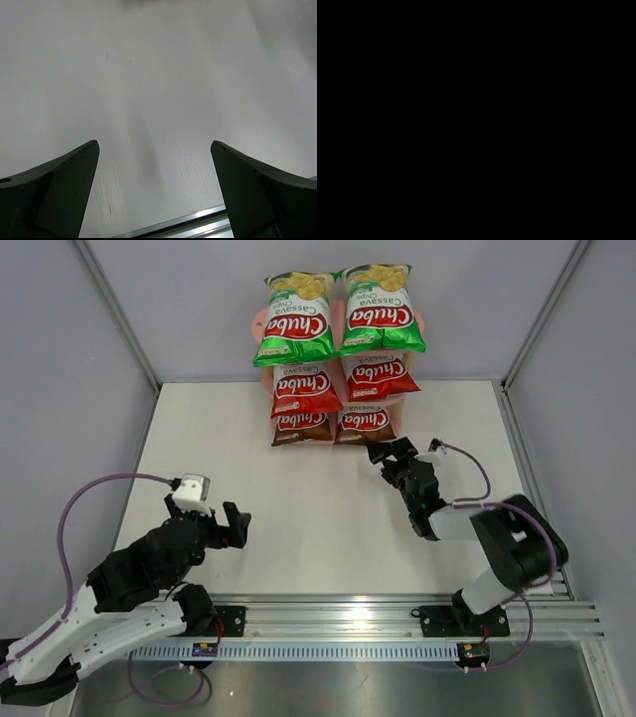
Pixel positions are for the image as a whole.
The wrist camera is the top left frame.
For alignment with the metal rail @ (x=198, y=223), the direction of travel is right.
